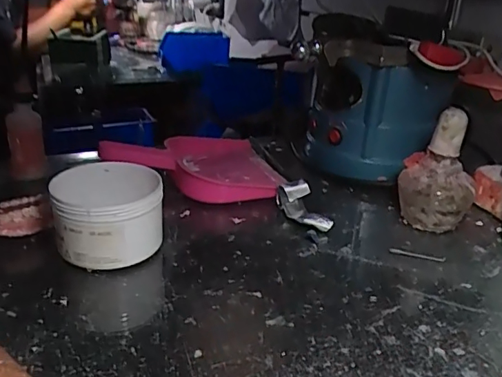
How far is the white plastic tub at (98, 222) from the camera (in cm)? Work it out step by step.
Endpoints: (52, 215), (162, 215)
Real size ≈ 9.7 cm
Size in pixels = 162 − 52 = 110 px
Focal length ≈ 490 px
Depth = focal length × real size / size in pixels = 490 × 9.7 / 110 = 43.2 cm
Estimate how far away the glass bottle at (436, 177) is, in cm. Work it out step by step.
Endpoints: (442, 111), (454, 229)
Real size ≈ 11.8 cm
Size in pixels = √((454 − 442)² + (229 − 111)²) = 119 px
Depth = focal length × real size / size in pixels = 490 × 11.8 / 119 = 48.6 cm
